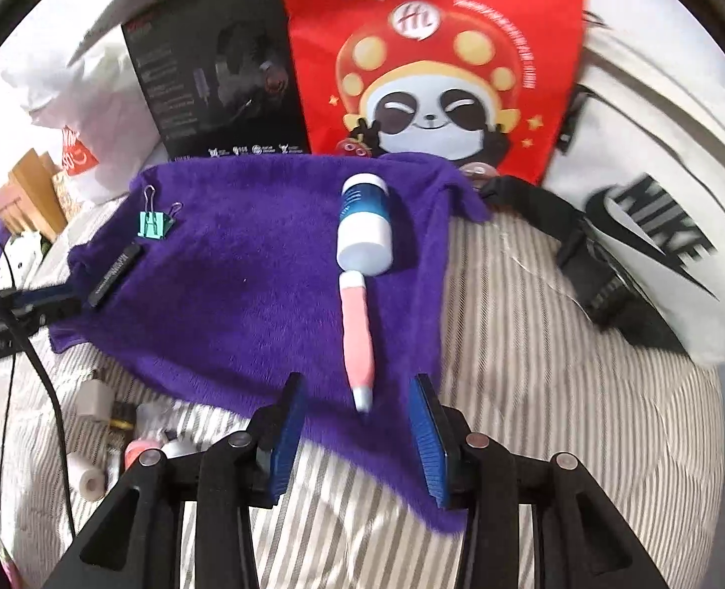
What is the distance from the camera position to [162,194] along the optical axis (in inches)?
11.19

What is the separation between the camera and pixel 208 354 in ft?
0.607

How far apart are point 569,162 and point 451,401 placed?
22.5 centimetres

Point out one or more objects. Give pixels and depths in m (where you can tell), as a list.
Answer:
- purple towel (253,264): 0.225 m
- red panda bag (432,64): 0.181 m
- pink pen (359,338): 0.173 m
- black stick (116,275): 0.222 m
- white Nike bag (652,188)
- green binder clip (153,224): 0.249 m

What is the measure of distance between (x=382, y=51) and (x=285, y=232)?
16.9cm

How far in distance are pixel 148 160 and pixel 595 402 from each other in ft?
1.783

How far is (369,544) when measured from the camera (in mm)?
122

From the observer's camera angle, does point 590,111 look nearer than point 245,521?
No

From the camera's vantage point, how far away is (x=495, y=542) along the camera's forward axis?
0.041 meters

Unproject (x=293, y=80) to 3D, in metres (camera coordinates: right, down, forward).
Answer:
(-0.062, -0.199, 0.229)

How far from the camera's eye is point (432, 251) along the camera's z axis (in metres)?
0.187

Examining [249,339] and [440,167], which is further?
[440,167]

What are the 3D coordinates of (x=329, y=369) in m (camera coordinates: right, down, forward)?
(-0.019, 0.044, 0.176)

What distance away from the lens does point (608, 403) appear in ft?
0.492

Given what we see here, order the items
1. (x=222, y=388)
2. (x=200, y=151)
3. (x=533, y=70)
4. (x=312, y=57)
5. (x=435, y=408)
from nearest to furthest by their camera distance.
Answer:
(x=435, y=408) < (x=222, y=388) < (x=533, y=70) < (x=312, y=57) < (x=200, y=151)

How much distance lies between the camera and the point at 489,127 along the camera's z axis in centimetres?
21.3

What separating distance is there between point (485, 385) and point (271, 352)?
0.438 feet

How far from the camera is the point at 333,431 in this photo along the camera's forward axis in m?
0.142
